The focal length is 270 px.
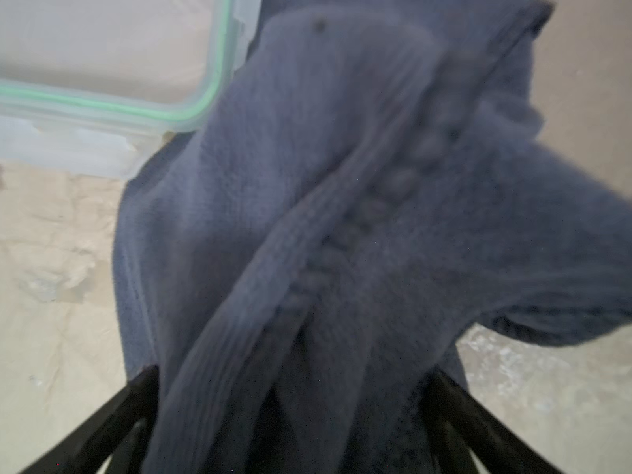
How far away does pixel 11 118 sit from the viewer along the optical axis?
0.385 ft

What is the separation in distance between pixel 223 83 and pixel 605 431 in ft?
0.69

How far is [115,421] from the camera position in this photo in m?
0.07

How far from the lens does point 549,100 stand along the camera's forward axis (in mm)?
113

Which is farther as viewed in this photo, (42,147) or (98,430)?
(42,147)

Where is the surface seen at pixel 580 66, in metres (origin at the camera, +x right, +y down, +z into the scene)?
(0.101, -0.061, 0.112)

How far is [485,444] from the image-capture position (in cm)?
7.1

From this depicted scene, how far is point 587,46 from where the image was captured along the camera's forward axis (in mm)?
111

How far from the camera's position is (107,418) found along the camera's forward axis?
6.7 cm

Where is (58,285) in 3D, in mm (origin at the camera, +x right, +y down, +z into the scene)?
(-131, 23, 124)

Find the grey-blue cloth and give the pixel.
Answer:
[327,184]

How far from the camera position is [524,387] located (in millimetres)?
122

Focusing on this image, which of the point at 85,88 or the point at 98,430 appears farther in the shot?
the point at 85,88

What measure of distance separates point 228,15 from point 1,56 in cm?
11.6

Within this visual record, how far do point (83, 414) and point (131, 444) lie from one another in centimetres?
8.7

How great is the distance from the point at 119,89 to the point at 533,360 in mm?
214

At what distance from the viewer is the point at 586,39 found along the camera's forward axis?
4.37 inches
